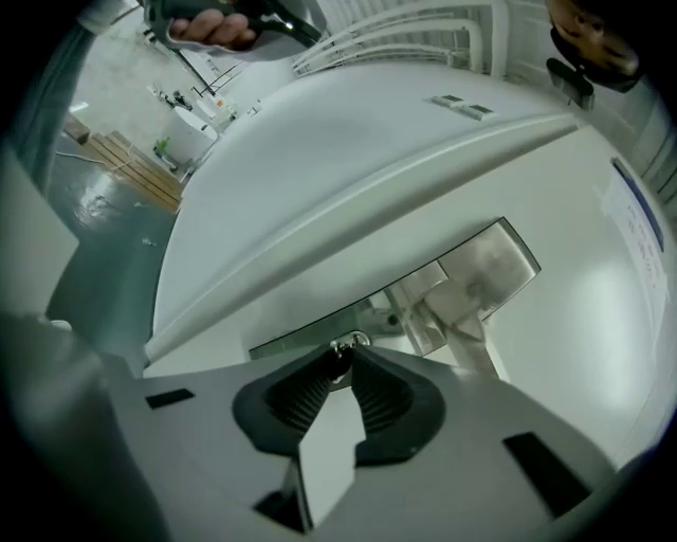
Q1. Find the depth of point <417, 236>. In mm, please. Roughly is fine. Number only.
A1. 149

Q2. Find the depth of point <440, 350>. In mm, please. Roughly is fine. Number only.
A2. 103

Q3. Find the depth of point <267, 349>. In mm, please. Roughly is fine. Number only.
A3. 160

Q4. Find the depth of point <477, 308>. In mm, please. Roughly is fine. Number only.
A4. 104

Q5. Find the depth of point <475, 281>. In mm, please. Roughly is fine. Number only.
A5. 112

